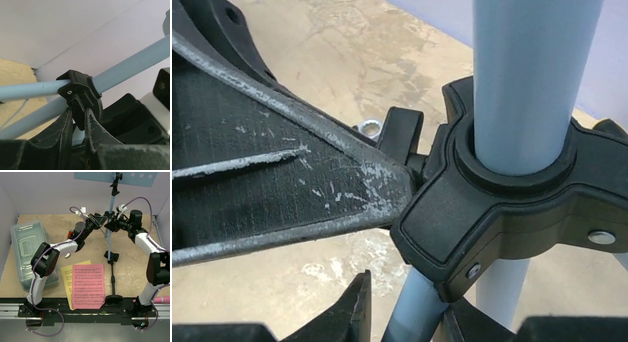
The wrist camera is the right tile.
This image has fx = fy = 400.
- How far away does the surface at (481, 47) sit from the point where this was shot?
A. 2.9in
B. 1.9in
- A
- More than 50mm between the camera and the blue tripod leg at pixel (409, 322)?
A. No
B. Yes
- B
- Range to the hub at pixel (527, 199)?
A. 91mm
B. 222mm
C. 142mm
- A
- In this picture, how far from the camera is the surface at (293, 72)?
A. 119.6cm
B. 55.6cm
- B
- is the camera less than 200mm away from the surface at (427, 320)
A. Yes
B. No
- A
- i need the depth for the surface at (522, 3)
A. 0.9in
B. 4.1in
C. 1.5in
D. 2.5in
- D
